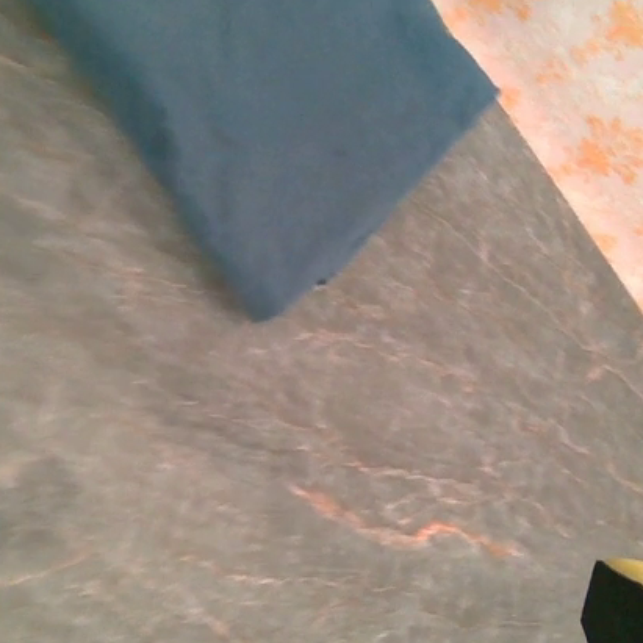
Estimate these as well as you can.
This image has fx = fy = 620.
### Alignment to the blue cloth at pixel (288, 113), two components please: lateral and vertical. (Unit: centimetres) Reply in plain English.
Move 0.3 centimetres right and 5.1 centimetres up to align with the blue cloth.

### From where this photo was taken, how far away is the blue cloth, in centimetres? Reply in plain English.
Around 31.6 centimetres.

